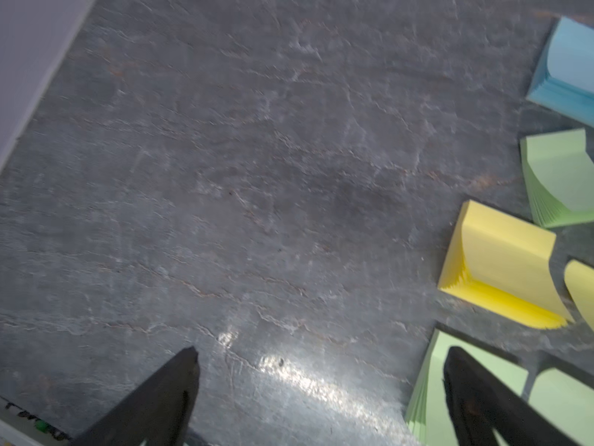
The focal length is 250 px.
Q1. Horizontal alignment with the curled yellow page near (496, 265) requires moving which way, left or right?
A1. right

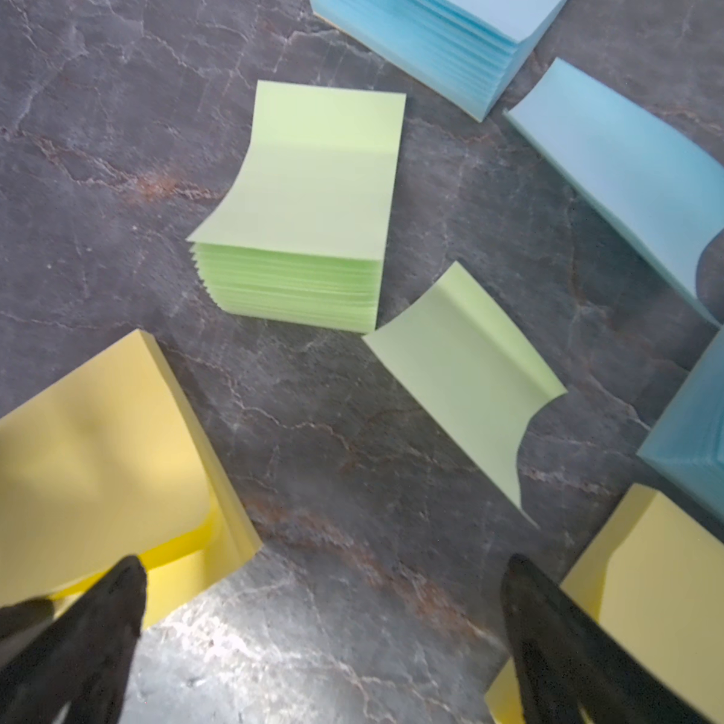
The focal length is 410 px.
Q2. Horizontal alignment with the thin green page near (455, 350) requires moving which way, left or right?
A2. right

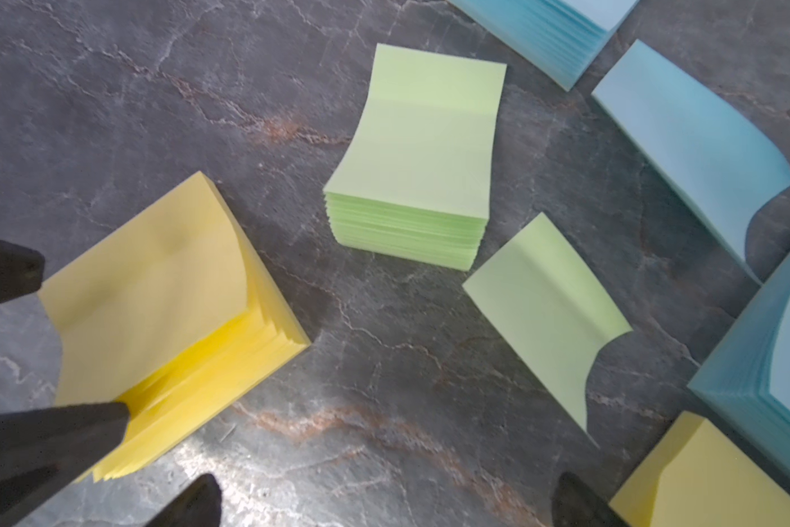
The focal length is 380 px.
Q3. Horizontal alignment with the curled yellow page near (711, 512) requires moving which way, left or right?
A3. right

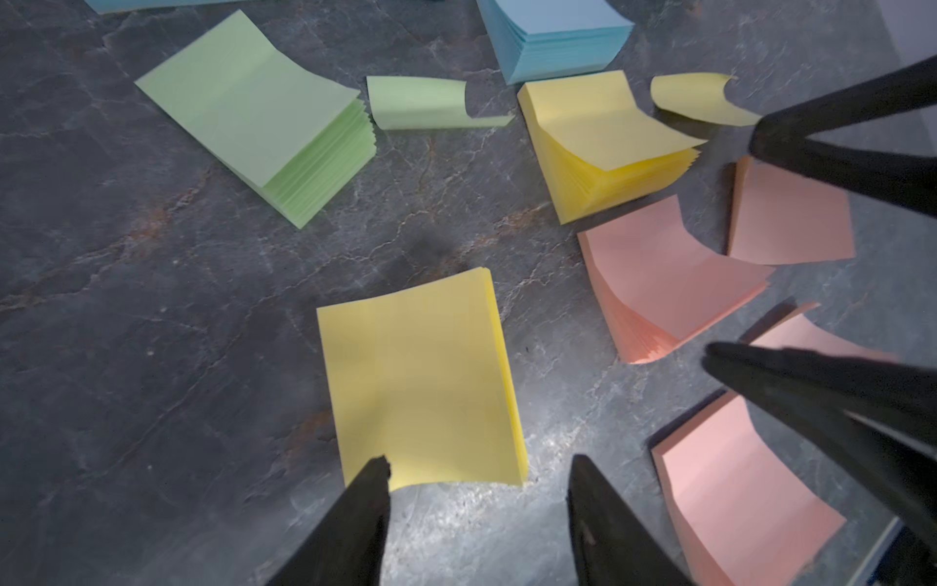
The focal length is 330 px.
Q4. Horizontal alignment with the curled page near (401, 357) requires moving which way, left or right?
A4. left

